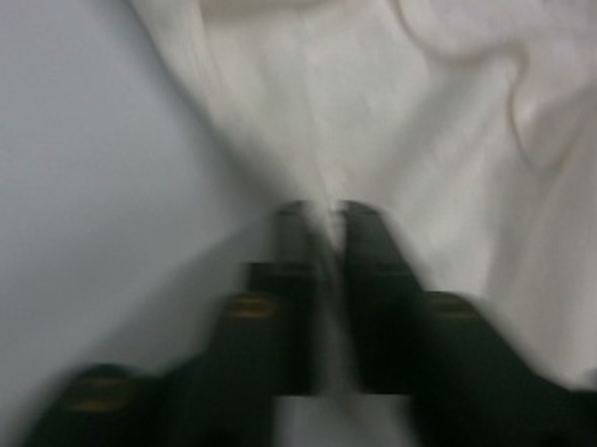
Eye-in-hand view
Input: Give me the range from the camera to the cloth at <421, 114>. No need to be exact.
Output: 17 centimeters
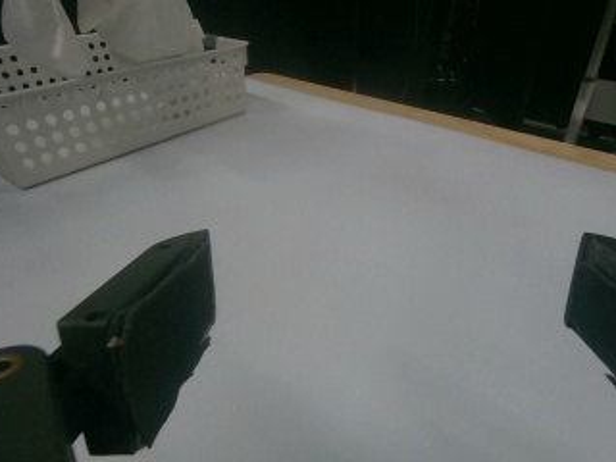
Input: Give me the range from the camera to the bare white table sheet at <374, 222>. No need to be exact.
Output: 33 centimeters
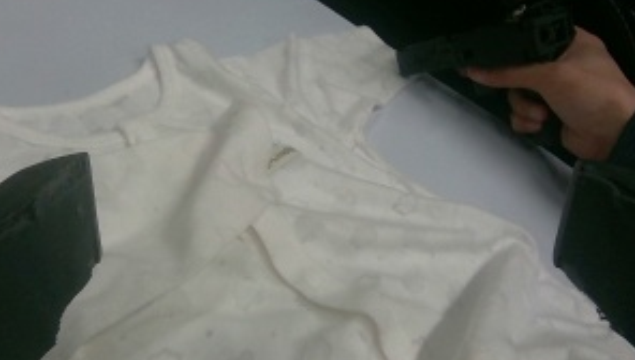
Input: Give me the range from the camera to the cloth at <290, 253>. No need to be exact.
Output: 24 centimeters
